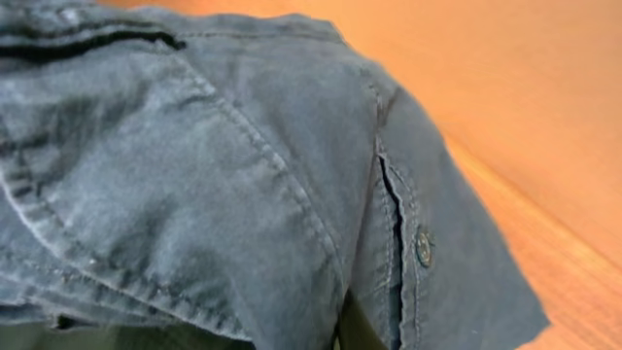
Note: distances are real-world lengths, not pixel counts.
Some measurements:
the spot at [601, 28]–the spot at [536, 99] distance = 66 millimetres
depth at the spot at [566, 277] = 321 millimetres
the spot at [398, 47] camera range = 312 millimetres
